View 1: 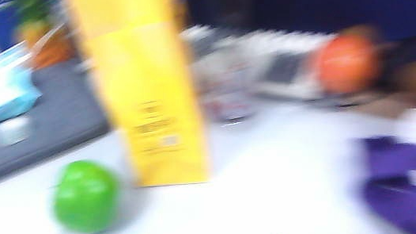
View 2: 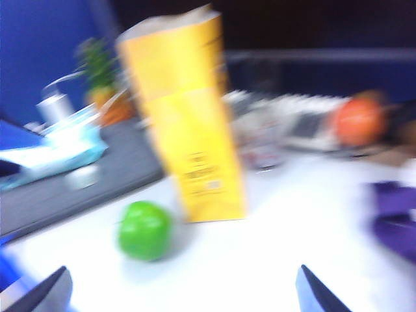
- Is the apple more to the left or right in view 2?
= left
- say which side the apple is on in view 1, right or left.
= left
